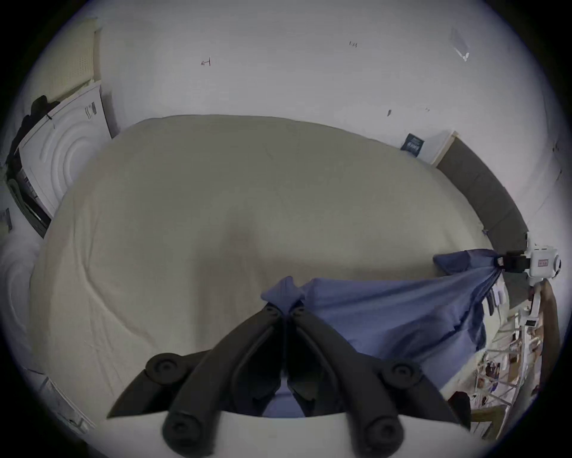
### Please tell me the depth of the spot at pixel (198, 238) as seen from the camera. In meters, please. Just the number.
0.271

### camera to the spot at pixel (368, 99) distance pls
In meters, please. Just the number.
0.647

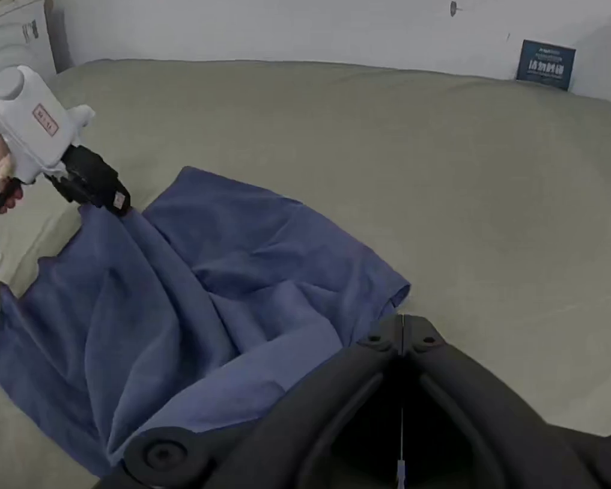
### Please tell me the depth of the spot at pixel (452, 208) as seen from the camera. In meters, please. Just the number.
0.396

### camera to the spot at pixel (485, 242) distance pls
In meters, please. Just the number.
0.349

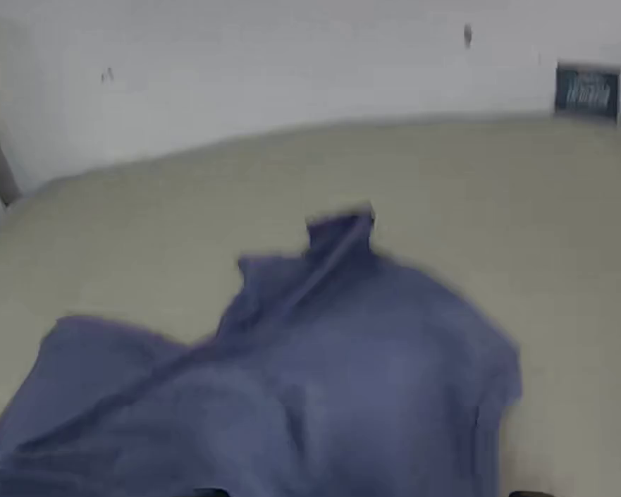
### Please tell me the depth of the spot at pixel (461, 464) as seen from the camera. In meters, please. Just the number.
0.208

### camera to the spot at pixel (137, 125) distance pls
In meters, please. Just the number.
1.114

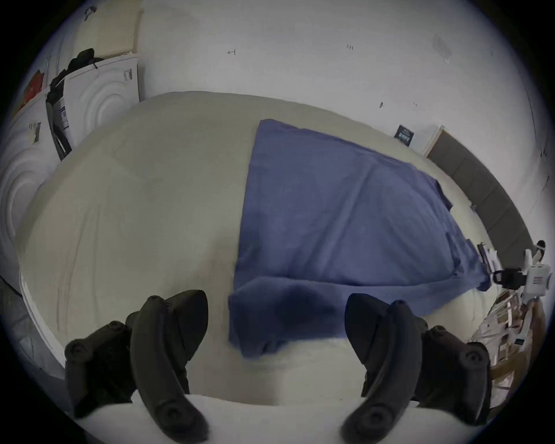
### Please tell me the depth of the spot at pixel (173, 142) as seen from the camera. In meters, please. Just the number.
0.274

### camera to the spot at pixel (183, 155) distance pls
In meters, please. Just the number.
0.248

